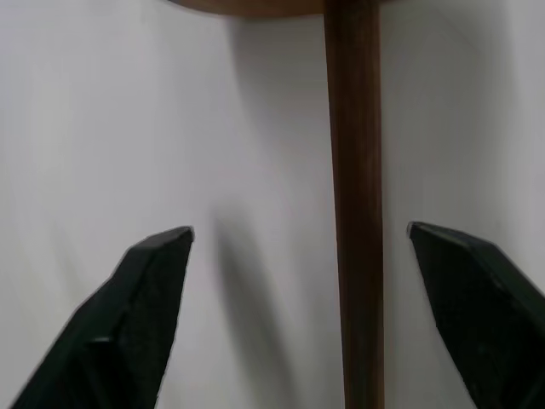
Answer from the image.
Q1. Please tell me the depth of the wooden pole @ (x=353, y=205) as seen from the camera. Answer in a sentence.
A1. The depth is 8.8 cm.

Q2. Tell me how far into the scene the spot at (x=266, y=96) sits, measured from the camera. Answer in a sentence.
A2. I'd estimate 11.4 cm.

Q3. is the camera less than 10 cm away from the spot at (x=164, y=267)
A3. Yes.

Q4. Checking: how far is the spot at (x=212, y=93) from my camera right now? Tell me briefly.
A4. 11.7 cm, roughly.

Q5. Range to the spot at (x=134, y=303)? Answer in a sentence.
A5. It's about 6.4 cm away.

